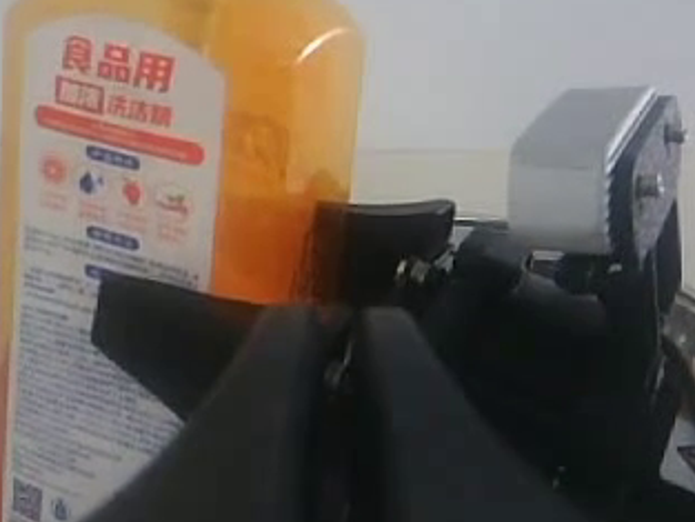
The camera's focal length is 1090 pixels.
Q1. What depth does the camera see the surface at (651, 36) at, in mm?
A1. 809 mm.

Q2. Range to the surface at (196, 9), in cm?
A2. 24.5 cm.

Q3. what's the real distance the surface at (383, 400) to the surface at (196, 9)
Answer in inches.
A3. 6.7 in.

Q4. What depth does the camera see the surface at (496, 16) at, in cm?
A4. 74.4 cm.

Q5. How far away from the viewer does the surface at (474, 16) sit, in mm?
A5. 737 mm.

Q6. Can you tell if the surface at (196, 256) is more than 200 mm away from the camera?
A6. Yep.

